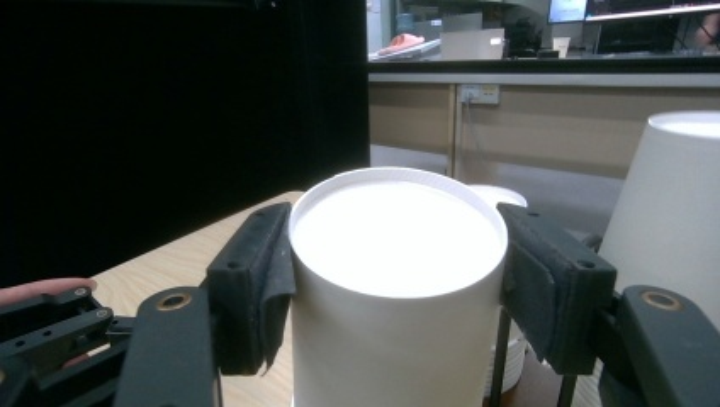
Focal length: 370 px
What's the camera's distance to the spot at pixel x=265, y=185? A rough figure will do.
approx. 66 inches
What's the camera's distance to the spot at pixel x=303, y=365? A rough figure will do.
approx. 4 inches
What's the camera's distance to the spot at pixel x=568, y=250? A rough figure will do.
approx. 3 inches
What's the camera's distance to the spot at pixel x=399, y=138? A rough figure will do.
approx. 78 inches
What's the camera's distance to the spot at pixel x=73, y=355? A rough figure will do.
approx. 7 inches
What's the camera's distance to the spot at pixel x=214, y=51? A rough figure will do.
approx. 56 inches
